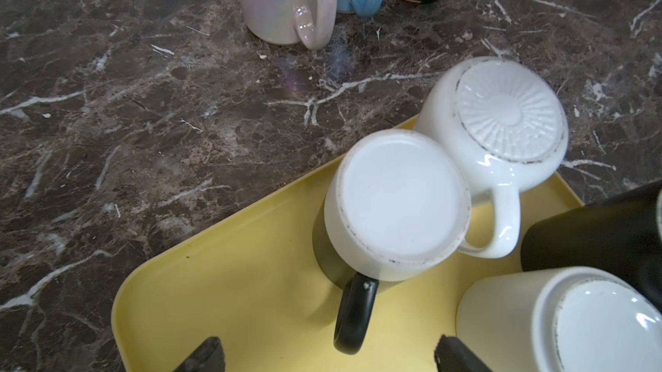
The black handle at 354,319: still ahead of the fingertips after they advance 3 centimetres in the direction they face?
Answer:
Yes
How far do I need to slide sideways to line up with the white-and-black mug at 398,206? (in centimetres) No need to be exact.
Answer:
Right by 3 centimetres
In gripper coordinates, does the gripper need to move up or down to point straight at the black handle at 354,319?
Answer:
Down
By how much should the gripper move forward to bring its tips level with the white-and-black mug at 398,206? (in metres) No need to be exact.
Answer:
0.05 metres
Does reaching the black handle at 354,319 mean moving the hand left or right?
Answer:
Right
